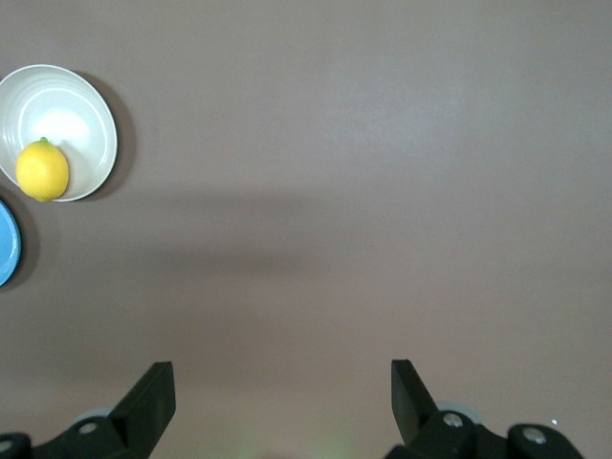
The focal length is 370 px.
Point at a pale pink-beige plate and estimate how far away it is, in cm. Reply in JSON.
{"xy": [85, 105], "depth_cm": 55.3}
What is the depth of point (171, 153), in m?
0.568
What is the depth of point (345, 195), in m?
0.567
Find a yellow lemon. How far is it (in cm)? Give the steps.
Location: (43, 168)
Opposite edges: (29, 143), (54, 198)
Span in pixels = sqrt((54 - 29)**2 + (198 - 143)**2) = 60 px
Actual span ~ 8.4 cm
Depth = focal length * actual span / span in pixels = 370 * 8.4 / 60 = 51.8 cm
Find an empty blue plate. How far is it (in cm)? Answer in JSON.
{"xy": [5, 244], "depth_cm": 60.2}
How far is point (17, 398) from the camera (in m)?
0.673
